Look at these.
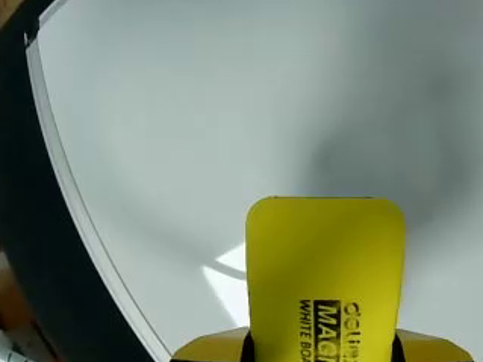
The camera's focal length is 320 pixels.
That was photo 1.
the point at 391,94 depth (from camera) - 0.159 m
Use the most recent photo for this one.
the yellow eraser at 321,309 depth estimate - 0.085 m
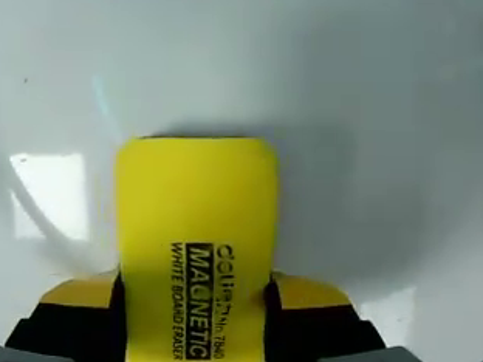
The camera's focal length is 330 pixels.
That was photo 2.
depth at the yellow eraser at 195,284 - 0.093 m
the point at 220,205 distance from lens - 0.092 m
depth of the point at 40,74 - 0.106 m
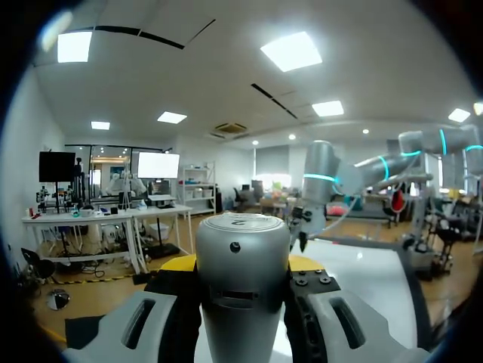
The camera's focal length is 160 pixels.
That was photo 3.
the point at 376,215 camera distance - 1.243 m
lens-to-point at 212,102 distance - 2.785 m
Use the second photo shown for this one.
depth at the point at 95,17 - 0.107 m
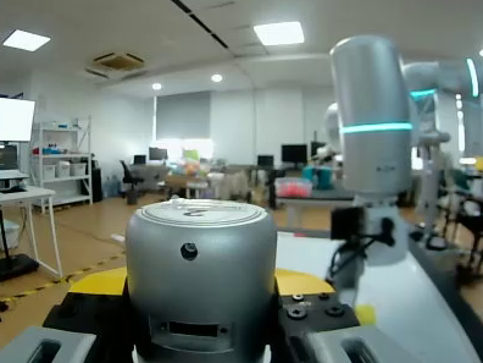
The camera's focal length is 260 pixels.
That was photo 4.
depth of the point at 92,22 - 2.275 m
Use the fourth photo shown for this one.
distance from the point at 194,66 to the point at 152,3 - 2.032 m
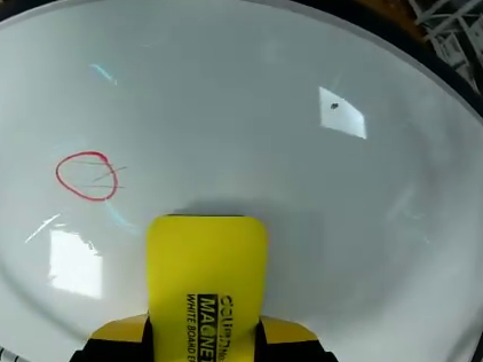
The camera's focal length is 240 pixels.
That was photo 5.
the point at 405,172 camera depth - 0.148 m
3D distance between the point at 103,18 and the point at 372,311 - 0.278 m
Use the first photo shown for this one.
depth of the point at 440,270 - 0.155 m
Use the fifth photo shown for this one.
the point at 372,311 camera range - 0.130 m
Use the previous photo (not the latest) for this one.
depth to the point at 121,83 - 4.550 m
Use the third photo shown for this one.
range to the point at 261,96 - 2.622 m
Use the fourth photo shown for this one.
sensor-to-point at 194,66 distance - 4.158 m
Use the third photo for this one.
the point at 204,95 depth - 2.512 m
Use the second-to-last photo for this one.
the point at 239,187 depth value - 3.841 m
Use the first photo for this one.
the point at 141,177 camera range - 0.200 m
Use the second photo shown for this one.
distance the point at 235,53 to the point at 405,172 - 0.090 m
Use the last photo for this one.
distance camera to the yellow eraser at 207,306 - 0.079 m
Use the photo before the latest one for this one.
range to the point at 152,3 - 2.132 m
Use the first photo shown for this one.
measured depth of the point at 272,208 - 0.090 m
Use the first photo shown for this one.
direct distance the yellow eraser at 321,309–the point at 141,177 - 0.149 m
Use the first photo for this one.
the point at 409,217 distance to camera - 0.159 m
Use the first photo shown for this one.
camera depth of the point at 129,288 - 0.208 m
